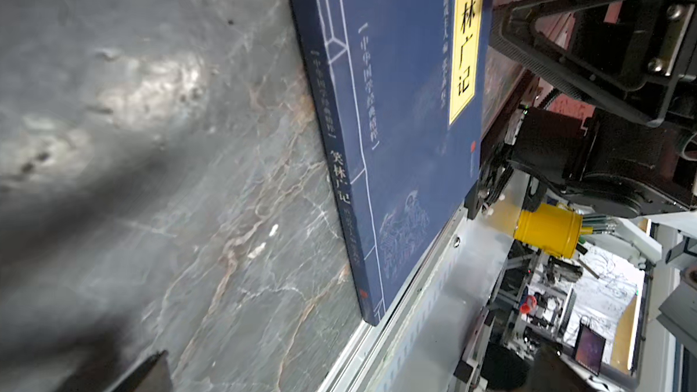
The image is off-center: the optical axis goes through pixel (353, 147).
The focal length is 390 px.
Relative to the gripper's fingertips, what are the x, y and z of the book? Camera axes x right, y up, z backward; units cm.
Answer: (1.5, 9.5, -3.8)
